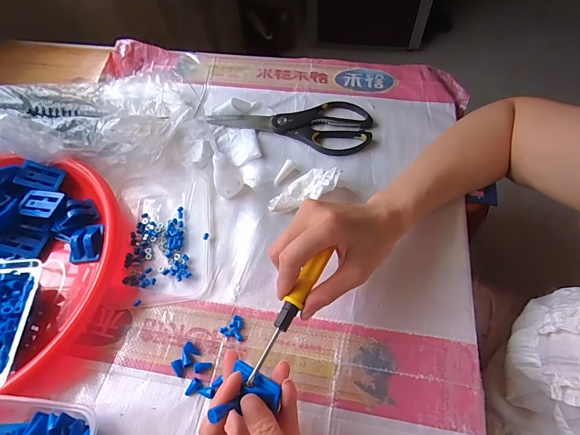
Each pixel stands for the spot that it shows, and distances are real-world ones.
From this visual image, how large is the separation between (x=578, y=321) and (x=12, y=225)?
557mm

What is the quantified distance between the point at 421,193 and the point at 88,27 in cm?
104.4

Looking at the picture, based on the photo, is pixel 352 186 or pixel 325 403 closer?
pixel 325 403

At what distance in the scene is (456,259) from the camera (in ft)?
1.184

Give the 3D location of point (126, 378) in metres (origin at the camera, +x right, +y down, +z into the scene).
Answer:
(-0.158, 0.155, 0.321)

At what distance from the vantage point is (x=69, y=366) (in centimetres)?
32.9

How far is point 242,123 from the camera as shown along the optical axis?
1.532 feet

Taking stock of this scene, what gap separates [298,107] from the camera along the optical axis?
19.09 inches

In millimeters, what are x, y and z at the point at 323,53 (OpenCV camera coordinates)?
(185, -909, 1838)

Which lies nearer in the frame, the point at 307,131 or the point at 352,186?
the point at 352,186

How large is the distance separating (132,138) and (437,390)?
1.404ft

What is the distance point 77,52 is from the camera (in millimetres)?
588

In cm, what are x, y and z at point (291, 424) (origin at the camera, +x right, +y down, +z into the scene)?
(0.1, 16.2, 26.0)

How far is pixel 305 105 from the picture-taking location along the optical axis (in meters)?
0.481

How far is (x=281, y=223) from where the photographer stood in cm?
39.4

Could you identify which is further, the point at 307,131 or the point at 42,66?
the point at 42,66

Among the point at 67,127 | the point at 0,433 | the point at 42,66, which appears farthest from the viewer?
the point at 42,66

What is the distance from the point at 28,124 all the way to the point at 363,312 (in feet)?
1.365

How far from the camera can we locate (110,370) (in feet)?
1.066

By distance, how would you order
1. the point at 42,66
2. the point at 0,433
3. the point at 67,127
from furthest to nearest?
the point at 42,66 → the point at 67,127 → the point at 0,433

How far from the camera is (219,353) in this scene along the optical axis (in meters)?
0.325

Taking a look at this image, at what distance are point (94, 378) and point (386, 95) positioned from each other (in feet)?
1.664

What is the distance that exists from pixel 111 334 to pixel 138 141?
22.9cm
